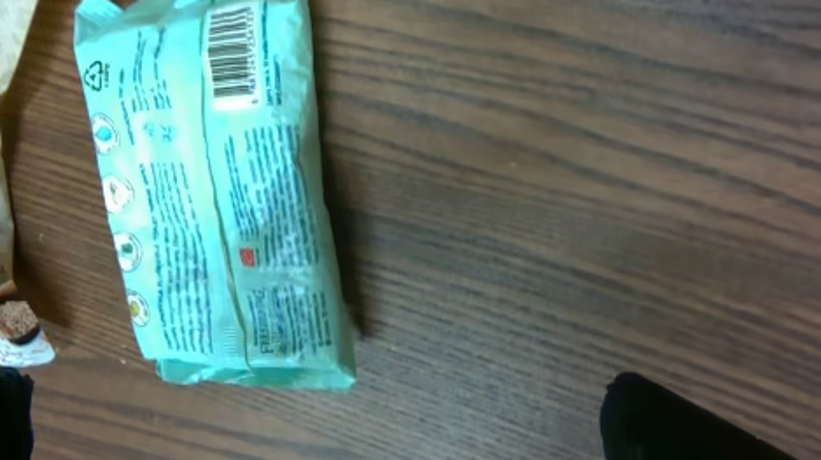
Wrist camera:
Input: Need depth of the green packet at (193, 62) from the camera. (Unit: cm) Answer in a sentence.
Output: From the viewpoint of this photo, the green packet at (193, 62) is 15.7 centimeters away.
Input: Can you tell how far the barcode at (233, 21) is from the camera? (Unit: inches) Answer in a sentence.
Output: From the viewpoint of this photo, the barcode at (233, 21) is 6.0 inches away.
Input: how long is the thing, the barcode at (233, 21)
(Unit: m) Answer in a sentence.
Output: End to end, the barcode at (233, 21) spans about 0.024 meters.
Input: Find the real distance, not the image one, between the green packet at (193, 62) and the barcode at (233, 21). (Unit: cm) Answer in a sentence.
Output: The distance of the green packet at (193, 62) from the barcode at (233, 21) is about 1.6 centimeters.
